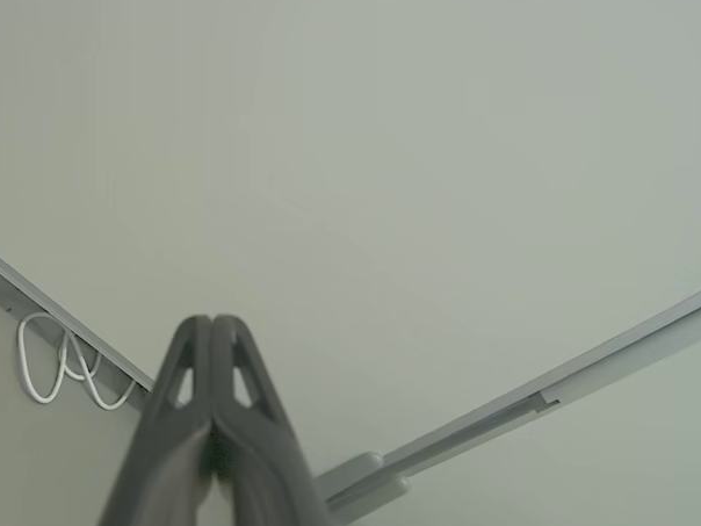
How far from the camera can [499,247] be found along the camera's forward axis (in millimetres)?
760

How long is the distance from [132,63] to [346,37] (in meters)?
0.226

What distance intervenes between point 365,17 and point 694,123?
15.31 inches

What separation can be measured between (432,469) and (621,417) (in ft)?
0.954

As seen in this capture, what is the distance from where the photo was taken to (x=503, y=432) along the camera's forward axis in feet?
3.055

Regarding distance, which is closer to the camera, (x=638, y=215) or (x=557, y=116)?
(x=557, y=116)

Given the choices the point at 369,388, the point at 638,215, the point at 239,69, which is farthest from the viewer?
the point at 369,388

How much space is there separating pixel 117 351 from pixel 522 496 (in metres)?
0.720

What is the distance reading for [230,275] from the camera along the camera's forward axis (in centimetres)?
72.6

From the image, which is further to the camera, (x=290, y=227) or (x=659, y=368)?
(x=659, y=368)

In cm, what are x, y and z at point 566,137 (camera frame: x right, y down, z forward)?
(23.6, -13.9, 70.0)

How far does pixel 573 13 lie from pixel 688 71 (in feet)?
0.483

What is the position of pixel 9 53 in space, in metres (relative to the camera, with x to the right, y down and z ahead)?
(-0.360, -0.228, 0.555)

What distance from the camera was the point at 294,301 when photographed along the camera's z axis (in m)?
0.759

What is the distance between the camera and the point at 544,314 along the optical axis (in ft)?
2.694

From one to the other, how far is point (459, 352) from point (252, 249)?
0.332 m

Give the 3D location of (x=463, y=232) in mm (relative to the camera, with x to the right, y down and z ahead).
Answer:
(135, -37, 743)

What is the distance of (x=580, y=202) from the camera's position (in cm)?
74.4

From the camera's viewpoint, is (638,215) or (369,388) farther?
(369,388)

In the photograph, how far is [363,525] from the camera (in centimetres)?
102.4

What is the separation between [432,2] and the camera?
0.605m

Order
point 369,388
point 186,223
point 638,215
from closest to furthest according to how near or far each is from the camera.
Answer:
point 186,223 < point 638,215 < point 369,388

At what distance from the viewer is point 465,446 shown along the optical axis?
93.9cm
